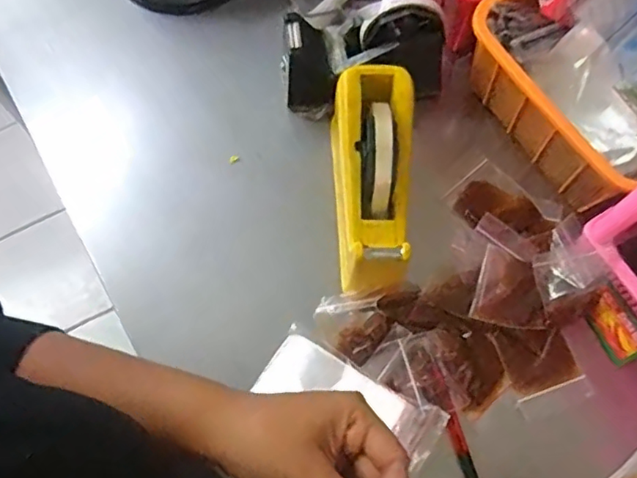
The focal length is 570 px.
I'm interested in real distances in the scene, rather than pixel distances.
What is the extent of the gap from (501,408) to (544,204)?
0.210 m

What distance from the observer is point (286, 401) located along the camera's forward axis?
32.2 centimetres

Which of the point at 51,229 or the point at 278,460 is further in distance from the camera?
the point at 51,229

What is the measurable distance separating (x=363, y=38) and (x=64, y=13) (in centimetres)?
41.4

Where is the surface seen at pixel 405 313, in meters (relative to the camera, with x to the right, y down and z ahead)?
(0.080, 0.068, 0.515)

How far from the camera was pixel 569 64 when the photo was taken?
541mm

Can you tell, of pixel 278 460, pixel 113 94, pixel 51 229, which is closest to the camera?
pixel 278 460

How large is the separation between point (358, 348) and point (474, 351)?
0.343ft

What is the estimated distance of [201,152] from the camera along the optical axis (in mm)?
647

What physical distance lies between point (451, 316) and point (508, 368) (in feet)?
0.224

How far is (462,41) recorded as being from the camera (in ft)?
2.019

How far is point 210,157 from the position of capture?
2.112ft

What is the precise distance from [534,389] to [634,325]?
0.381ft

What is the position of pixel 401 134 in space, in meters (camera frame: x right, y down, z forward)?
(0.074, -0.093, 0.508)

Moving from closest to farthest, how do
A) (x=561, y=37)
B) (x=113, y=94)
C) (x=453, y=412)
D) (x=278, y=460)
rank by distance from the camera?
(x=278, y=460)
(x=453, y=412)
(x=561, y=37)
(x=113, y=94)

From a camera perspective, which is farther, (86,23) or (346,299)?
(86,23)

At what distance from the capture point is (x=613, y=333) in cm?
51.9

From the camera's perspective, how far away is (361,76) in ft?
1.669

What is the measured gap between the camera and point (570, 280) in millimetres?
505

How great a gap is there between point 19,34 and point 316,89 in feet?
1.368

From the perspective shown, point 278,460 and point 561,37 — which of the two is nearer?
point 278,460

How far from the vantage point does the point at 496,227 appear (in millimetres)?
545

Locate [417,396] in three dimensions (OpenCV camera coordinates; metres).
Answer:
(0.085, 0.135, 0.479)
